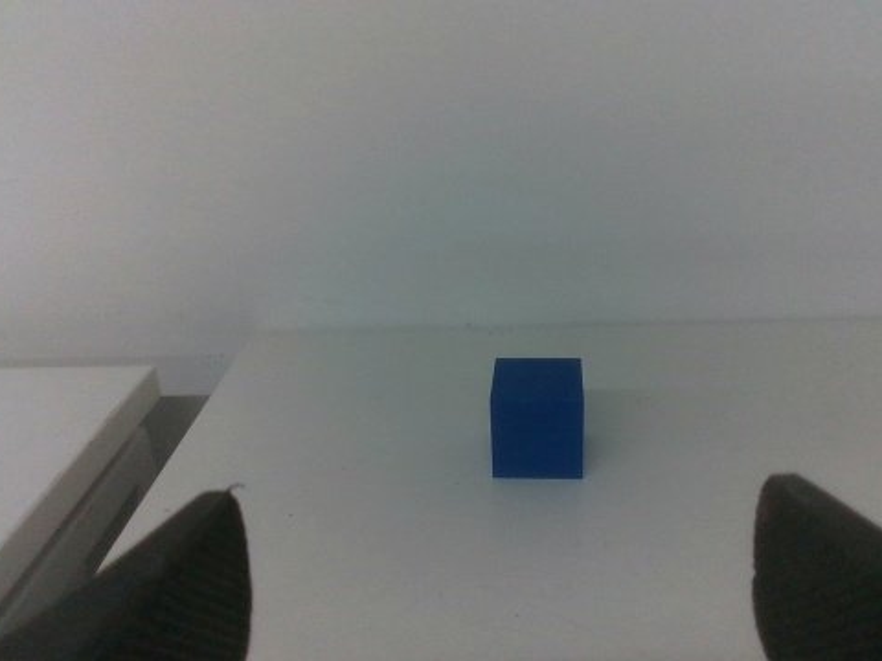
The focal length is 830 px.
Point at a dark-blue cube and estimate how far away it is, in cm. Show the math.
Position in the image: (537, 417)
Endpoints: (536, 358), (536, 478)
Apparent size = 478 - 358 = 120 px
Actual size: about 6.7 cm
Distance from the camera = focal length * actual size / apparent size = 830 * 6.7 / 120 = 46.3 cm
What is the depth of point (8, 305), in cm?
64.3
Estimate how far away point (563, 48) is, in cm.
54.7
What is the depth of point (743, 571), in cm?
38.2
